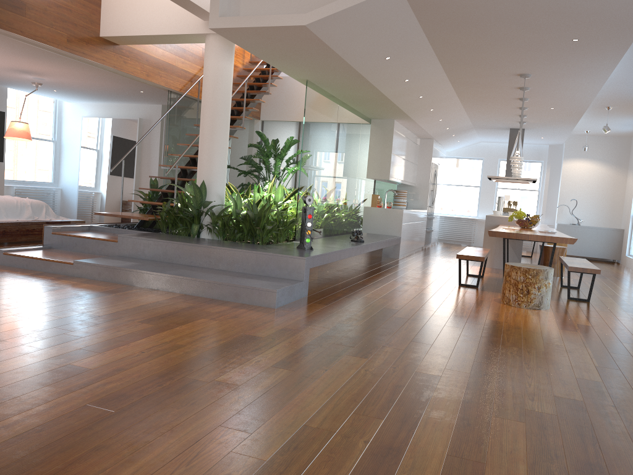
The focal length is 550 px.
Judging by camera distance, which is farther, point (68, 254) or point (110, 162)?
point (110, 162)

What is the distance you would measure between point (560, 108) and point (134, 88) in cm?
648

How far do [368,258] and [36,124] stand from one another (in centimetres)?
683

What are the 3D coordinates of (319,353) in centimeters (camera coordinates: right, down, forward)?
(2, 69, 328)

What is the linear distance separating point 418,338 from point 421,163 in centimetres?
795

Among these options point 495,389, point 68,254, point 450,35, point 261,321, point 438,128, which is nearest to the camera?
point 495,389

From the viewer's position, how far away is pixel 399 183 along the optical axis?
11.1 metres

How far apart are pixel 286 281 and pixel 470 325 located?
1.62 meters

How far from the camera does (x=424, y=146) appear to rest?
1130cm

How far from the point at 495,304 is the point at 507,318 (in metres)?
0.67

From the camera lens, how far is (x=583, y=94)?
718 centimetres

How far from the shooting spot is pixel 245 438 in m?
2.08

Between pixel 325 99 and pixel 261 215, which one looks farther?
pixel 325 99

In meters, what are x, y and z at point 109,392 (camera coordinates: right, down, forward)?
(-0.92, 0.69, 2.43)

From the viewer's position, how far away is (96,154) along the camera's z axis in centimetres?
1035

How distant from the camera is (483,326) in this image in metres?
4.39

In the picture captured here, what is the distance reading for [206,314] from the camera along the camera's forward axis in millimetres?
4044

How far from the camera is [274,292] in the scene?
443 cm

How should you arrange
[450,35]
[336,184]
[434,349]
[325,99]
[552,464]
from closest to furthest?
[552,464]
[434,349]
[450,35]
[325,99]
[336,184]

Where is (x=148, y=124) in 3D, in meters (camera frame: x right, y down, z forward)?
(-3.09, -2.07, 10.06)

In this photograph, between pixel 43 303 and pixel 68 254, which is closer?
pixel 43 303

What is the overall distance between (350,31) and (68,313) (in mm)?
3155

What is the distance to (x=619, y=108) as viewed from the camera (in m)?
8.82
